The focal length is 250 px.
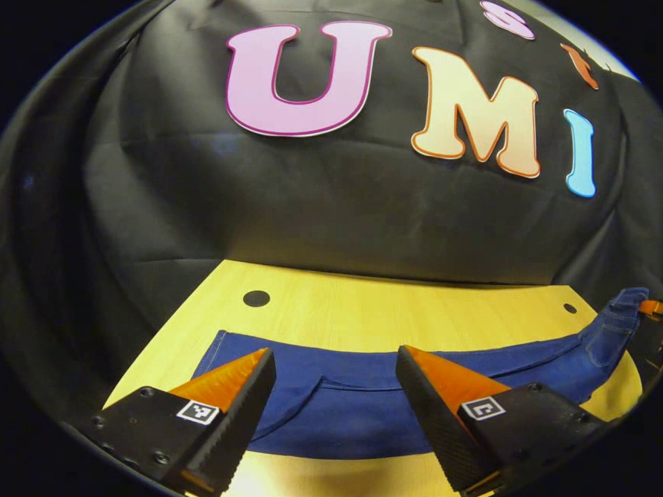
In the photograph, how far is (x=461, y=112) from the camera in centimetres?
36.3

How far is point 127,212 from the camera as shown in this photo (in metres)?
0.48

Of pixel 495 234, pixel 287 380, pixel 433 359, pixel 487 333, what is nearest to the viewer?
pixel 433 359

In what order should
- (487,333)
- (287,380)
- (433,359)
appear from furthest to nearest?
(487,333)
(287,380)
(433,359)

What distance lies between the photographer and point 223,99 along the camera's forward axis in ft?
1.20

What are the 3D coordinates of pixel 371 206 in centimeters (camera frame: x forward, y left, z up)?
(47.4, -7.9, 9.5)

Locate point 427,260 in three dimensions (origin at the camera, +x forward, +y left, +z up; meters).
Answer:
(0.540, -0.223, -0.032)

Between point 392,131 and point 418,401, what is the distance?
0.45 meters

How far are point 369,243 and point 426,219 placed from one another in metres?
0.14

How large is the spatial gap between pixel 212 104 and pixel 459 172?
0.52 metres

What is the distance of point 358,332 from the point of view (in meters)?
0.41

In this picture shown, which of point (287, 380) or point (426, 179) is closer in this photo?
point (287, 380)

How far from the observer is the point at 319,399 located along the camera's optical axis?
0.864ft

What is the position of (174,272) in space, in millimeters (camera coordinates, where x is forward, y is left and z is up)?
(591, 442, -75)

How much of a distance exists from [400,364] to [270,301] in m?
0.38

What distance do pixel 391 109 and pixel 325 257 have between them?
0.38 meters

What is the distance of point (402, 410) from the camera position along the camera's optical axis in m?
0.24

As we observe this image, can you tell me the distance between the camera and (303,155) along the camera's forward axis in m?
0.43

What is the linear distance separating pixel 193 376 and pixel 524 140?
31.73 inches

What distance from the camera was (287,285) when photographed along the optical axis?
536 millimetres

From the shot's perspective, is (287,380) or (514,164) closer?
(287,380)

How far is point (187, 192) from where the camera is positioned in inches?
18.74
